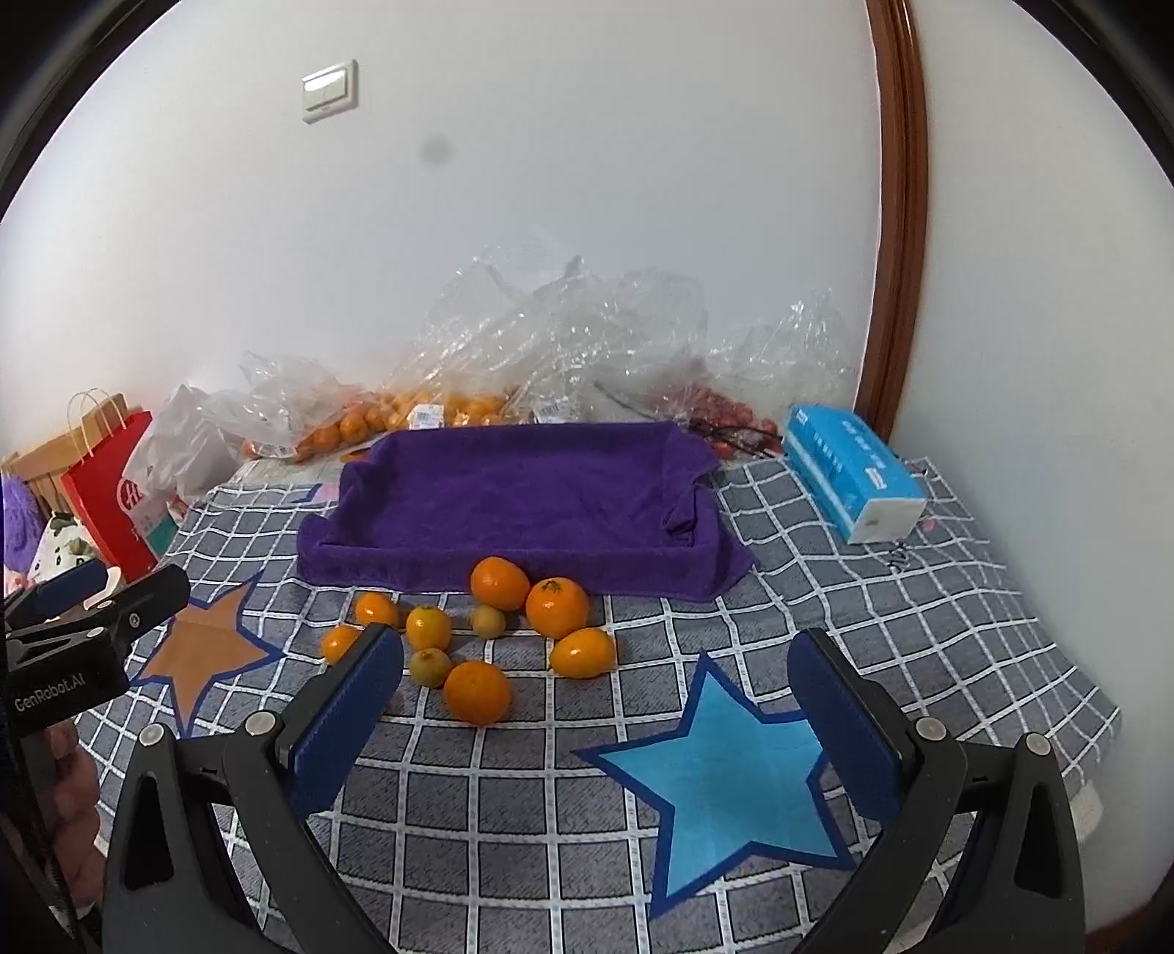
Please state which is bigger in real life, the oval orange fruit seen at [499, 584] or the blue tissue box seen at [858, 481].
blue tissue box
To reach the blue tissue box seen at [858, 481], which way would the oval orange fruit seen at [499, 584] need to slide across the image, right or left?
right
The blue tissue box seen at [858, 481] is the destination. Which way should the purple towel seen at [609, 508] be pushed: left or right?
right
